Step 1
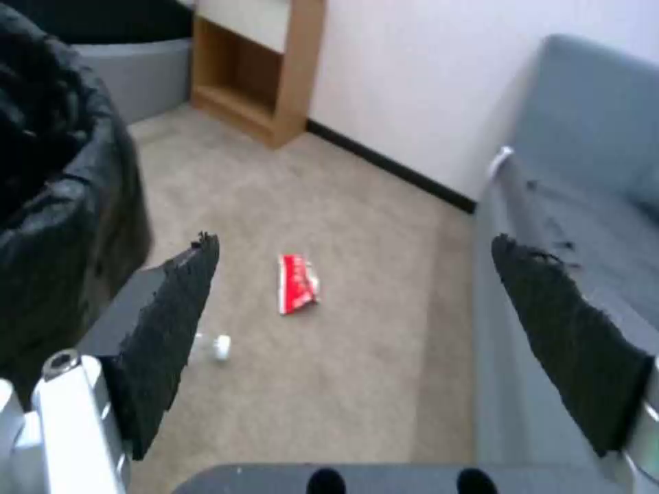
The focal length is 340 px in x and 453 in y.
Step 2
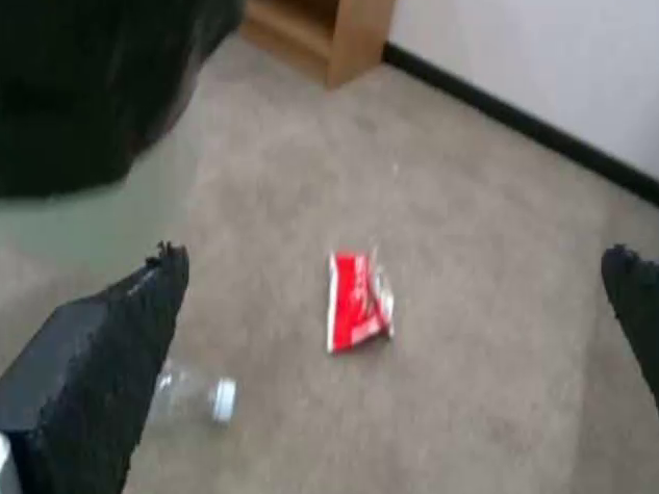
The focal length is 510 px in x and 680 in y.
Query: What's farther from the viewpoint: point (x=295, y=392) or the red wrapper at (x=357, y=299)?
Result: the red wrapper at (x=357, y=299)
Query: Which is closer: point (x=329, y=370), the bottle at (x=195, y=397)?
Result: the bottle at (x=195, y=397)
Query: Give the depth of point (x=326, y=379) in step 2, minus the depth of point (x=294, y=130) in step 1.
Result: -85.0 cm
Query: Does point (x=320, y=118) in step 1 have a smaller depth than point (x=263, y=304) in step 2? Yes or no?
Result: no
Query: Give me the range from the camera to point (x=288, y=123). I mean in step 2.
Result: around 109.4 cm
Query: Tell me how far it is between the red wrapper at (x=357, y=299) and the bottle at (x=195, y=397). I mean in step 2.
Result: around 24.8 cm
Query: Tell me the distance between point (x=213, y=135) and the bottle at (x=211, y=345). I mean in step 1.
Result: around 82.8 cm
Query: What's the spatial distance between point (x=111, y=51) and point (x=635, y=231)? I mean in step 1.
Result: around 145.2 cm
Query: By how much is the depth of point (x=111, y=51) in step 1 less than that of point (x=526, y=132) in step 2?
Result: 36.3 cm
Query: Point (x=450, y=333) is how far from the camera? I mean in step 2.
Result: around 73.9 cm
